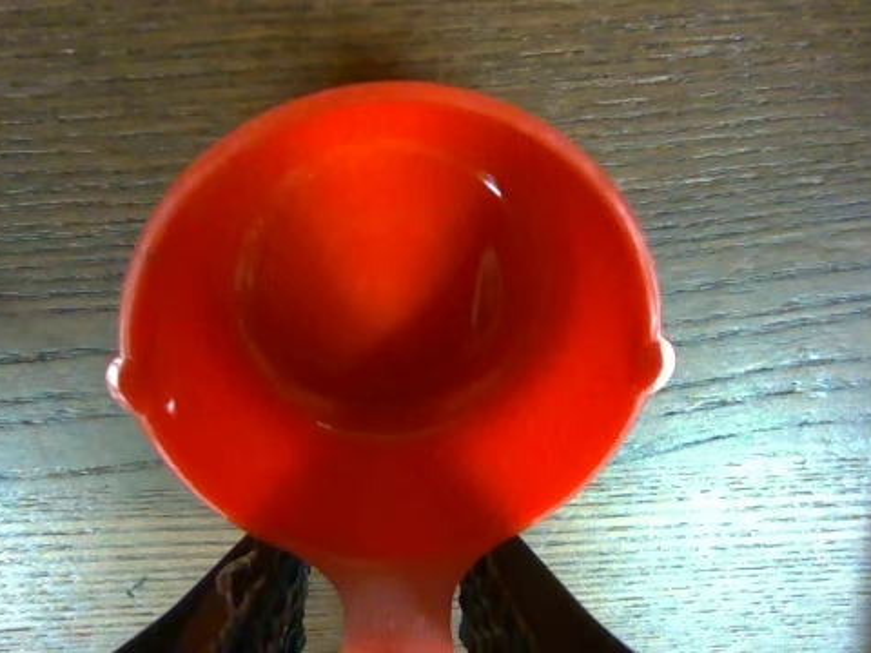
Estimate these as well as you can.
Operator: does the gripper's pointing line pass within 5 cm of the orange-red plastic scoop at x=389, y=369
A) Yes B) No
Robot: A
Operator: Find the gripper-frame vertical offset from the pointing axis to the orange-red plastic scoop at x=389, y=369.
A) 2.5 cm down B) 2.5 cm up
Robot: B
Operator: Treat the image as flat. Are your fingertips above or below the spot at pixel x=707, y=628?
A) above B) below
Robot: A
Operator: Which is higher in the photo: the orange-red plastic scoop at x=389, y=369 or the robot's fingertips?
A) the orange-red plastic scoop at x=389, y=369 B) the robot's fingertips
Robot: A
